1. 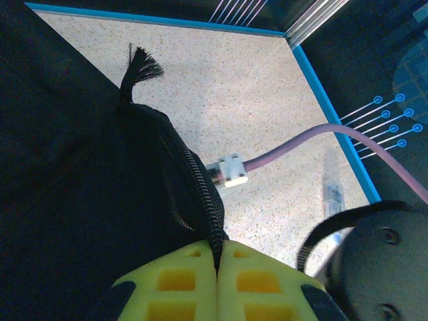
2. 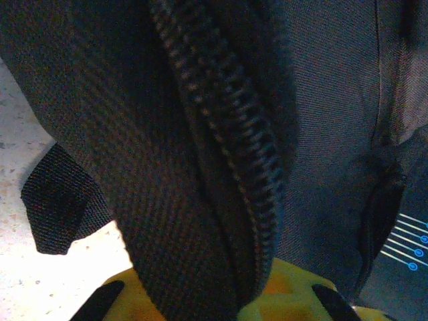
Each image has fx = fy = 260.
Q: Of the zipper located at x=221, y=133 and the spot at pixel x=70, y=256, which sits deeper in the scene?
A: the spot at pixel x=70, y=256
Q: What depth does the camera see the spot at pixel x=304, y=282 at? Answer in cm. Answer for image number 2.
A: about 6.3 centimeters
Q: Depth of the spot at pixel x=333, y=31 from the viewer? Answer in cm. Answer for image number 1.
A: about 62.4 centimeters
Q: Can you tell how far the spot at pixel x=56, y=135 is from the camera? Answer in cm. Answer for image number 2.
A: about 8.7 centimeters
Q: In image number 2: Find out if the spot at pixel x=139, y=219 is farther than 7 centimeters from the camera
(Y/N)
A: N
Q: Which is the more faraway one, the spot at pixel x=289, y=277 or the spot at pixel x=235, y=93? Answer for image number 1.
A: the spot at pixel x=235, y=93
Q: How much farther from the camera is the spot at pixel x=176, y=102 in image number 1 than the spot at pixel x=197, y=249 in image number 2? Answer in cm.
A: 34.1 centimeters
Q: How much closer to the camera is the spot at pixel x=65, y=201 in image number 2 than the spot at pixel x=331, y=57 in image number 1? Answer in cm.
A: 53.7 centimeters
